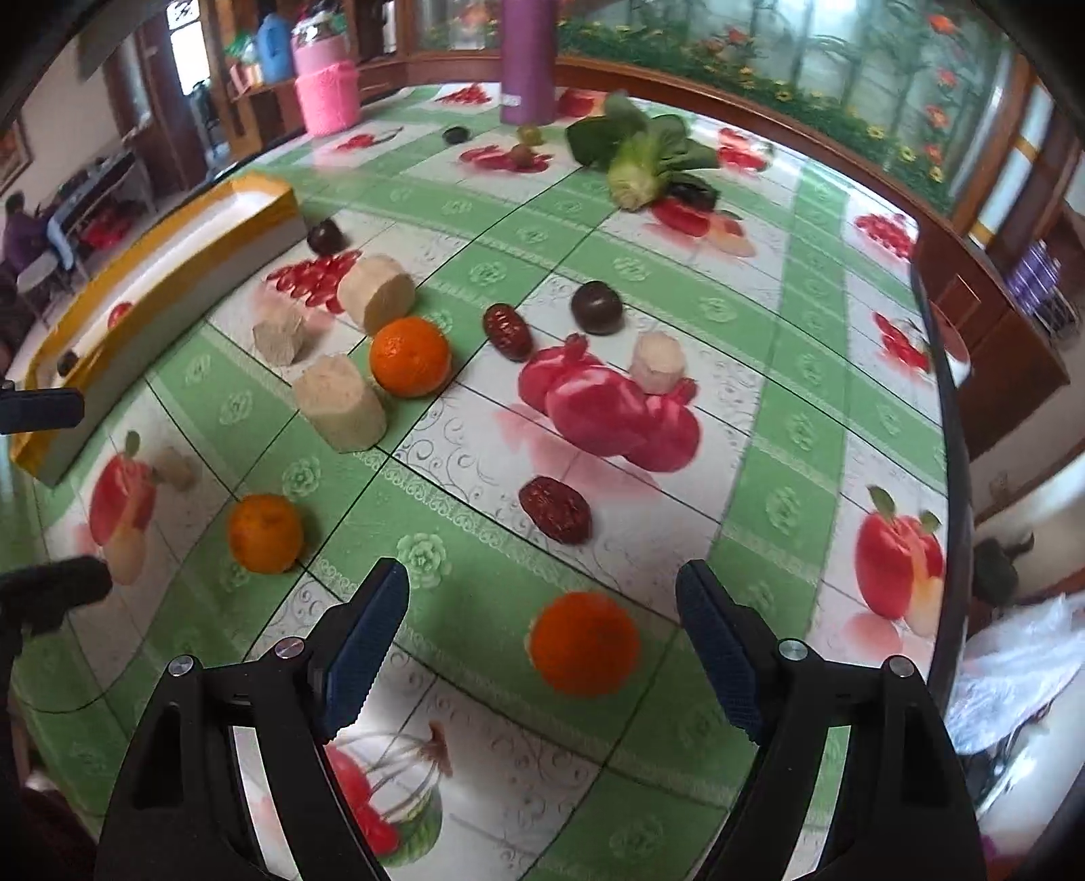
With respect to the beige chunk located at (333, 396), is the red date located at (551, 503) on the right or the left as seen in the photo?
Answer:
right
Suppose the fingers open to 4 centimetres. Is the red date too wide to slip between them? (yes/no)
Answer:
no
If the large orange located at (408, 353) marks the destination, how far should the red date located at (551, 503) travel left/right, up/down and forward/back as the camera sees it? Give it in centimetres. Roughly is fine.
Answer:
left 6 centimetres, up 6 centimetres, forward 1 centimetre
